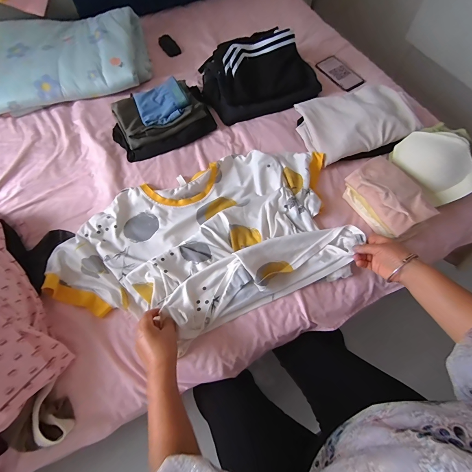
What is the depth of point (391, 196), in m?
0.599
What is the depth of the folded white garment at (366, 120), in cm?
75.0
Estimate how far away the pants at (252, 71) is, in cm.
81.7
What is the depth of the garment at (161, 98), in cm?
76.7
